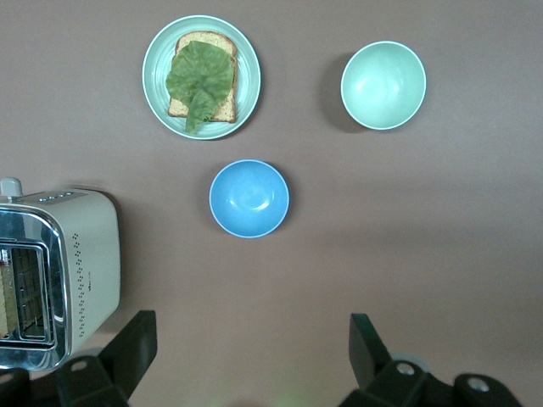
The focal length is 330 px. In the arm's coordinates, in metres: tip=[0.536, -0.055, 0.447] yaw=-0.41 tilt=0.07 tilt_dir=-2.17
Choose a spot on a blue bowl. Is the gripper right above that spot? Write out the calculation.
Blue bowl: pixel (249, 198)
Where the gripper would land: (271, 204)
Offset right in the picture ~ -0.040 m
Offset up in the picture ~ 0.010 m
Picture right, in the arm's axes = (cos(yaw), sin(yaw)) = (cos(-0.41), sin(-0.41)) = (0.917, -0.399)
Picture up, in the arm's axes = (-sin(yaw), cos(yaw)) = (0.399, 0.917)
Move = offset right * picture right + offset up * picture up = -0.040 * (0.917, -0.399) + 0.010 * (0.399, 0.917) = (-0.033, 0.025) m
Goal = tip + move = (0.536, -0.055) + (-0.033, 0.025) = (0.503, -0.030) m
Distance to move = sqrt((-0.033)**2 + 0.025**2) = 0.041 m
Lined up (within 0.02 m)? 0.041 >= 0.02, so no
